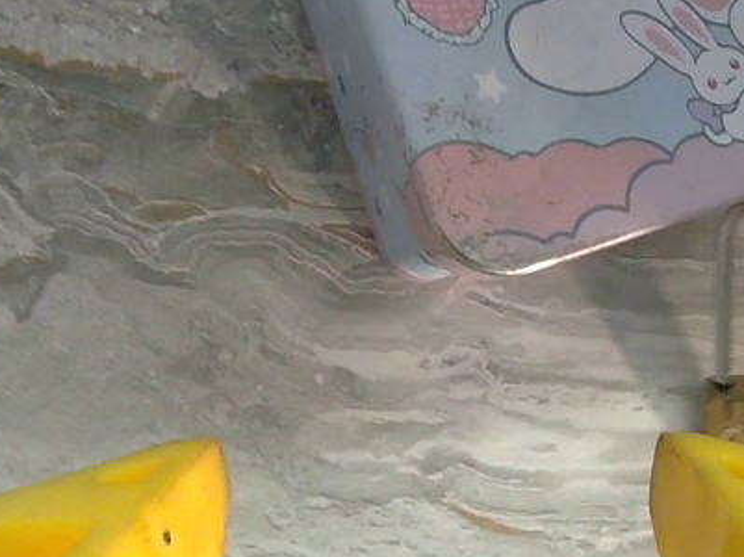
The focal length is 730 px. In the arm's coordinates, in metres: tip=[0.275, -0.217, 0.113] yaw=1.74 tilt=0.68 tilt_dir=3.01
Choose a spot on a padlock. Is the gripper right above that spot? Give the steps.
Padlock: pixel (737, 398)
Where the gripper would land: (348, 416)
Offset right in the picture ≈ 0.102 m
Offset up in the picture ≈ 0.004 m
Picture right, in the arm's axes = (cos(yaw), sin(yaw)) = (cos(1.74), sin(1.74)) = (-0.168, 0.986)
Picture up, in the arm's axes = (-sin(yaw), cos(yaw)) = (-0.986, -0.168)
Move = offset right × picture right + offset up × picture up = 0.102 × (-0.168, 0.986) + 0.004 × (-0.986, -0.168) = (-0.021, 0.100) m
New position = tip + move = (0.275, -0.217) + (-0.021, 0.100) = (0.254, -0.117) m
Distance to move = √((-0.021)² + 0.100²) = 0.102 m
Lined up (within 0.02 m)? 0.102 ≥ 0.02, so no
